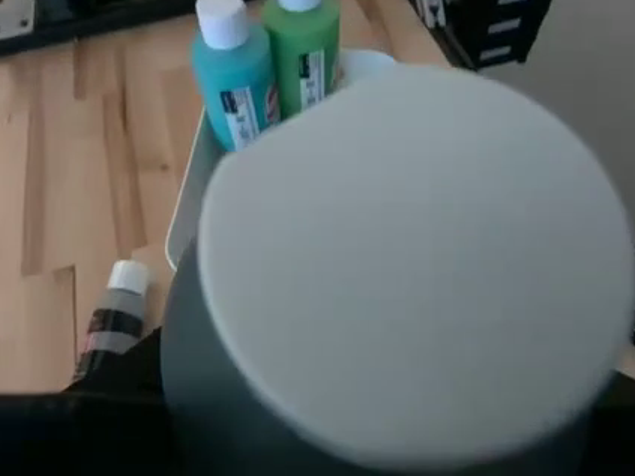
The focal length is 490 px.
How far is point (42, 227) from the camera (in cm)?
39.6
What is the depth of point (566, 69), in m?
1.646
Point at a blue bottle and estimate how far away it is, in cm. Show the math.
Position in the image: (230, 45)
Edge pixels: (197, 76), (271, 58)
Apparent size = sqrt((271 - 197)**2 + (76 - 58)**2) = 76 px
Actual size ~ 4.5 cm
Distance from the camera = focal length * actual size / apparent size = 490 * 4.5 / 76 = 29.0 cm
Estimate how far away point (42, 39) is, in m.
0.513
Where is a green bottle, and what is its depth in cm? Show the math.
Position in the image: (300, 11)
Edge pixels: (270, 38), (338, 24)
Apparent size = sqrt((338 - 270)**2 + (38 - 24)**2) = 69 px
Actual size ~ 4.3 cm
Distance from the camera = focal length * actual size / apparent size = 490 * 4.3 / 69 = 30.5 cm
